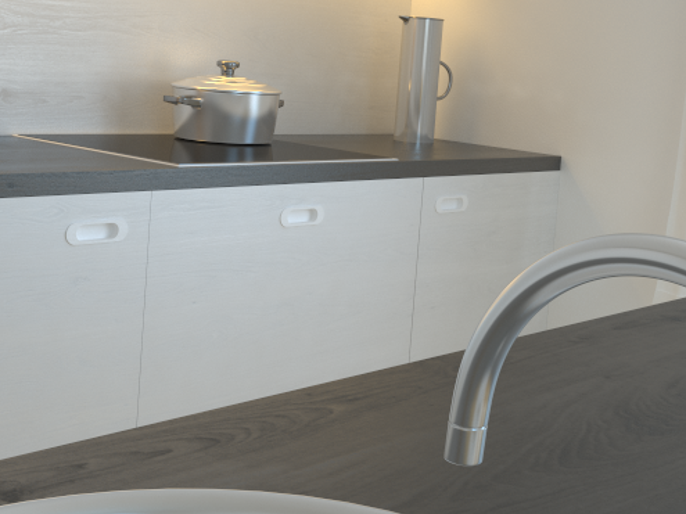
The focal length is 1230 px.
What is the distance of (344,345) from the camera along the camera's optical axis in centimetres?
283

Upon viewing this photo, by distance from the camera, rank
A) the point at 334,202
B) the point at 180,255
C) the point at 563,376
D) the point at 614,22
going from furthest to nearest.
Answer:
the point at 614,22
the point at 334,202
the point at 180,255
the point at 563,376

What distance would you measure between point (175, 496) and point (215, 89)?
2.22 meters

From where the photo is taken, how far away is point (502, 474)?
792 mm

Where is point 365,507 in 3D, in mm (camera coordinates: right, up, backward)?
(14, -141, -713)

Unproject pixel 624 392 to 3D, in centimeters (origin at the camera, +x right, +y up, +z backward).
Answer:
(23, -11, -100)

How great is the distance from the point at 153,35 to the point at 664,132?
4.34 feet

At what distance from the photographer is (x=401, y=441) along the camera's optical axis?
848 millimetres

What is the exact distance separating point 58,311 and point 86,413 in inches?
8.3

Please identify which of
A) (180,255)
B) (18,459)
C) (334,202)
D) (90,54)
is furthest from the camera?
(90,54)

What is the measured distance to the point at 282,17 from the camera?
3.31 m

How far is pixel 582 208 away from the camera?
3.33 metres

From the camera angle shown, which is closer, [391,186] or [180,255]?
[180,255]

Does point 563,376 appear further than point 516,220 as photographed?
No

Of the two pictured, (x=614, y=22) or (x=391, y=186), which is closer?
(x=391, y=186)

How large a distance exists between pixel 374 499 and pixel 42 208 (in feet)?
5.12

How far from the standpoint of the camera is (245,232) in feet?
8.35

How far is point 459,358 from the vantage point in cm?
108

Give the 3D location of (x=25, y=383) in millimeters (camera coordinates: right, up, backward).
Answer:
(-544, -214, -2232)

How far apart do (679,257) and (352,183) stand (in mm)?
2401

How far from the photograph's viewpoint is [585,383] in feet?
3.35

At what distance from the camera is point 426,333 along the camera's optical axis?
3042 millimetres

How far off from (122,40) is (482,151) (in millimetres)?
993
